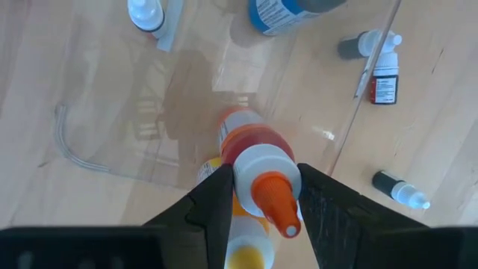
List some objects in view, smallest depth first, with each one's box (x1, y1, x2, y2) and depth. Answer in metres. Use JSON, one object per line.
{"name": "yellow bottle", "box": [197, 158, 275, 269], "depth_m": 0.103}
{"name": "small dropper bottle", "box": [338, 29, 403, 60], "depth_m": 0.170}
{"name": "clear plastic sheet", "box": [53, 0, 398, 188], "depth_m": 0.175}
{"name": "small dropper bottle", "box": [372, 171, 430, 209], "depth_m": 0.201}

